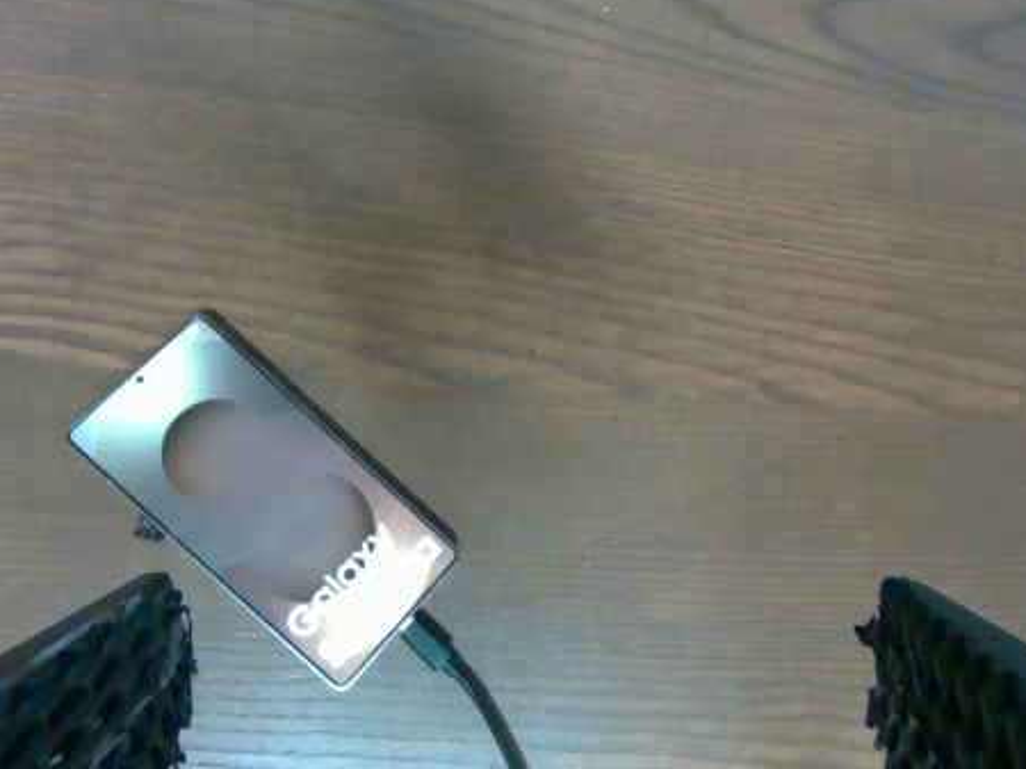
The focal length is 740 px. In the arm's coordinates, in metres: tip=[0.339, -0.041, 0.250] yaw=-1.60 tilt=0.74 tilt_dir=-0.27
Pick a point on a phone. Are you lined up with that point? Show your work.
Phone: pixel (208, 439)
Where the gripper would land if it went straight down: (426, 574)
Offset right in the image ≈ -0.099 m
Offset up in the image ≈ 0.057 m
Image right, in the arm's axes = (cos(yaw), sin(yaw)) = (cos(-1.60), sin(-1.60)) = (-0.029, -1.000)
Image up, in the arm's axes = (-sin(yaw), cos(yaw)) = (1.000, -0.029)
Move = offset right * image right + offset up * image up = -0.099 * (-0.029, -1.000) + 0.057 * (1.000, -0.029) = (0.060, 0.097) m
Target = tip + move = (0.339, -0.041) + (0.060, 0.097) = (0.399, 0.056) m
Distance to move = sqrt(0.060^2 + 0.097^2) = 0.114 m
Lined up (within 0.02 m)? 0.114 >= 0.02, so no
